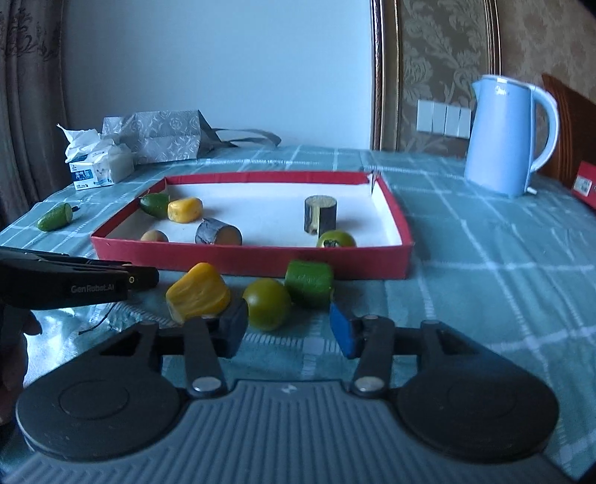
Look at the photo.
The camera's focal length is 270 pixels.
1. Give me the direct distance from the point at x=455, y=71 to the point at x=495, y=199.
A. 76cm
B. 28cm
C. 17cm
D. 46cm
D
2. Is the point at x=127, y=50 more than 33cm from where the picture was taken?
A. Yes
B. No
A
3. distance camera the point at x=455, y=71
A. 100cm
B. 58cm
B
4. Please report the distance between the lens and the point at x=494, y=289.
A. 21cm
B. 33cm
C. 54cm
D. 89cm
A
5. Quick one: depth of the point at x=480, y=335?
A. 10cm
B. 47cm
C. 16cm
D. 28cm
C
6. Based on this photo, what's the distance between the point at x=494, y=289 and the point at x=127, y=50?
A. 65cm
B. 121cm
B
7. From the camera's point of view, is the point at x=506, y=239 or the point at x=495, y=199 farther away?
A. the point at x=495, y=199
B. the point at x=506, y=239
A
